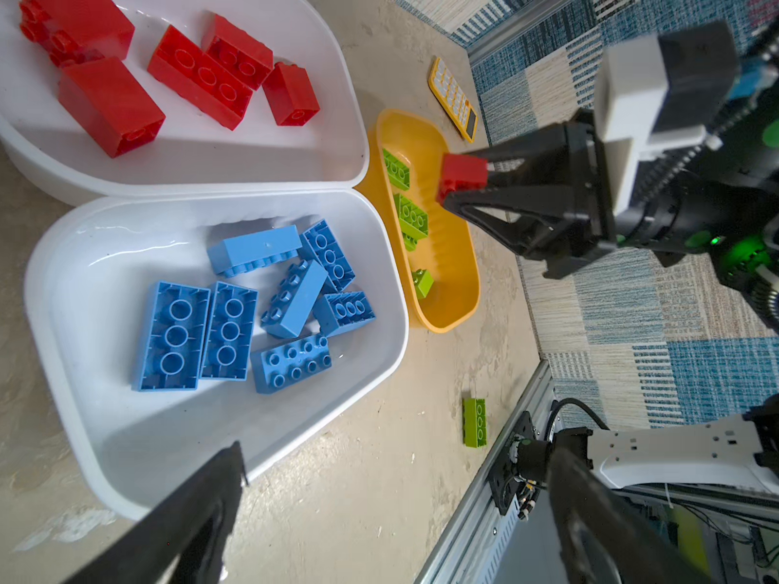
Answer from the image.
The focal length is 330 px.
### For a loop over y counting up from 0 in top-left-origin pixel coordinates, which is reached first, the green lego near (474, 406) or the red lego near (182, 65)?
the red lego

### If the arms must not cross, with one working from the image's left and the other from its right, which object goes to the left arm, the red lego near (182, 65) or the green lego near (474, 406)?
the red lego

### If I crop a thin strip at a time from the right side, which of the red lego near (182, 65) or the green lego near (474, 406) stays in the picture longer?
the red lego

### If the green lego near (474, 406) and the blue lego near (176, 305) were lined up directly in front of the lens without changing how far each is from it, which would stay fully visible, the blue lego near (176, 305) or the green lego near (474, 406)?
the blue lego

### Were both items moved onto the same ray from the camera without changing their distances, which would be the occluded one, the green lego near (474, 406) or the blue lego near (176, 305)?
the green lego

